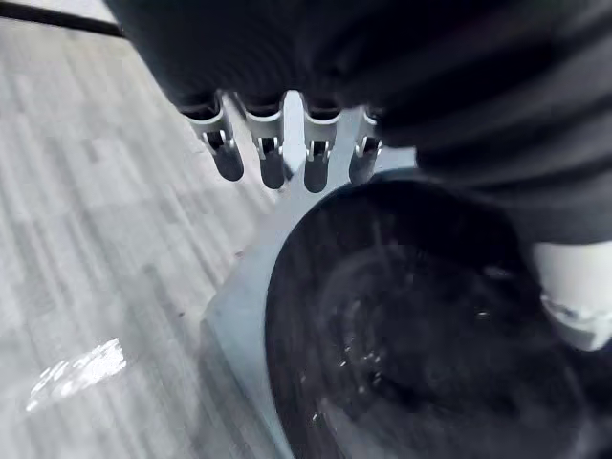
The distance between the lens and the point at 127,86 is 92.3 cm.
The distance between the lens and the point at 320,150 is 15.3 cm.
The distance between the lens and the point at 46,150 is 67.5 cm.
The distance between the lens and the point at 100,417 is 47.1 cm.
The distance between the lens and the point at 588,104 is 8.2 cm.
